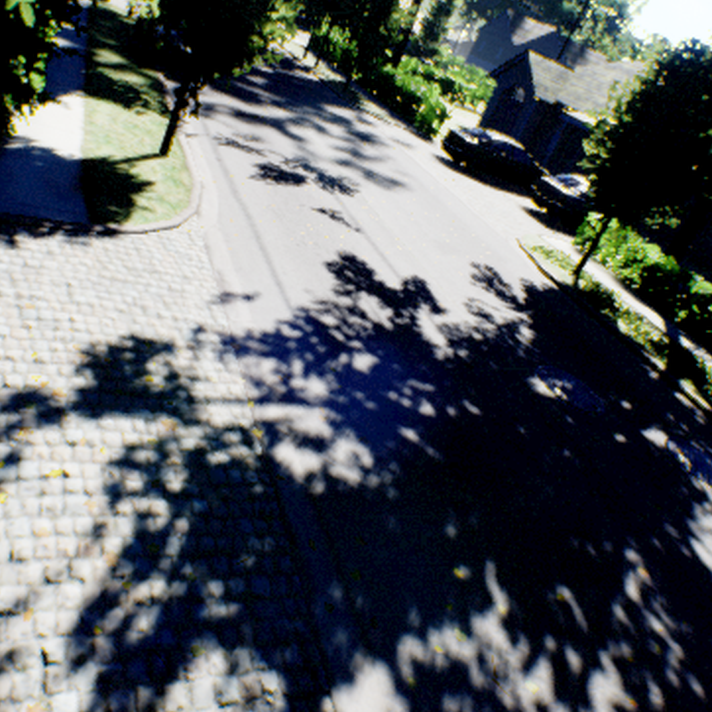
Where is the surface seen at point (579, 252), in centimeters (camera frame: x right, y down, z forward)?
(669, -321, 1878)

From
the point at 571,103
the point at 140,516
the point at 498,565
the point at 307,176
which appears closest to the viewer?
the point at 140,516

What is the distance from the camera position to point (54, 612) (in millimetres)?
4267

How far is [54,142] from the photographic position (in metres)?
10.1

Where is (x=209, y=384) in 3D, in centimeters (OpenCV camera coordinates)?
(-155, 25, 674)

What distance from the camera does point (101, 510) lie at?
196 inches

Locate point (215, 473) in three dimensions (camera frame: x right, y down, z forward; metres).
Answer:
(-1.24, 0.97, 5.76)

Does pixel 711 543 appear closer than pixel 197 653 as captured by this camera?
No

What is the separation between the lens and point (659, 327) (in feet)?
50.3

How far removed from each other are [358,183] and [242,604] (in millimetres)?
12638

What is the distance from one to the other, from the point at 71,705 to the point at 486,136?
889 inches

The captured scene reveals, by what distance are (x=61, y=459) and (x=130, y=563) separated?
3.58ft

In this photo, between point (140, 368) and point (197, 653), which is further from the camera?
point (140, 368)

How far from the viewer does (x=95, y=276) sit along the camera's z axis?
7.44 metres

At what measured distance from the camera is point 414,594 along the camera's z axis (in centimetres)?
567

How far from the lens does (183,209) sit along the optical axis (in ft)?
32.6

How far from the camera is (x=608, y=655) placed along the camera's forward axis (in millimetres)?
6056

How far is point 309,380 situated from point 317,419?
0.69 m

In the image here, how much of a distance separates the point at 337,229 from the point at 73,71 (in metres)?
7.74

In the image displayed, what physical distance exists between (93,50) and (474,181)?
522 inches

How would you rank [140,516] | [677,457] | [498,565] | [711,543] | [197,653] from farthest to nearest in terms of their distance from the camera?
[677,457]
[711,543]
[498,565]
[140,516]
[197,653]

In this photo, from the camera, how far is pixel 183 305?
7.74 meters

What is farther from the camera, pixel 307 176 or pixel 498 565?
pixel 307 176
